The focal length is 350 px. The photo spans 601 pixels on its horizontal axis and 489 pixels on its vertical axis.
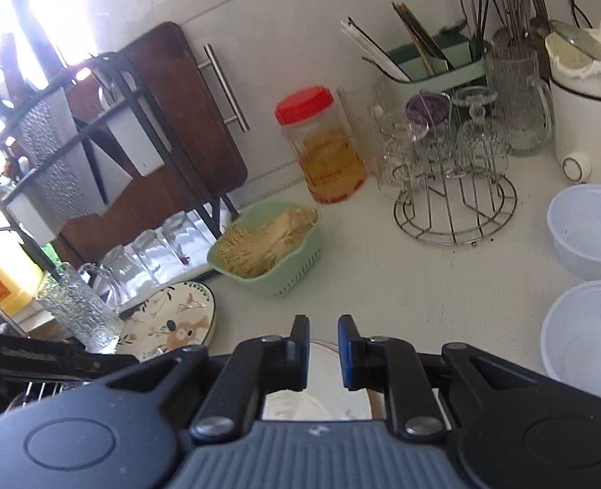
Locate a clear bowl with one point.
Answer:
(595, 229)

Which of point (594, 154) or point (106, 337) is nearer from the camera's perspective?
point (594, 154)

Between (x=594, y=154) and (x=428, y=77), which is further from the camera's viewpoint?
(x=428, y=77)

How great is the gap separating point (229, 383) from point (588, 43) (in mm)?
465

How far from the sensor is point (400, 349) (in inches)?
3.48

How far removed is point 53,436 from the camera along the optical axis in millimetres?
44

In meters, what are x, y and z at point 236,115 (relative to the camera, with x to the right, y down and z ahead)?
(-0.099, -0.196, 0.510)

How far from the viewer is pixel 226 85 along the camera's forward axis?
0.490m

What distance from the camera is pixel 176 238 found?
55.7 cm

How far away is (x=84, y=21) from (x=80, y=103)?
7.42 inches

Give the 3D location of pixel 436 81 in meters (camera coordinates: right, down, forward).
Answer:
(0.195, -0.235, 0.446)

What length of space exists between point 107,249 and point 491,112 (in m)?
0.649

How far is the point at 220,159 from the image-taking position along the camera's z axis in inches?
20.76

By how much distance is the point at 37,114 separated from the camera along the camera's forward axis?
352 millimetres

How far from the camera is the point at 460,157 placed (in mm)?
426

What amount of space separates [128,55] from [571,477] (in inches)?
24.17

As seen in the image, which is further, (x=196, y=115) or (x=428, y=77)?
(x=196, y=115)

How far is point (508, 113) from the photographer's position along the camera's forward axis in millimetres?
422
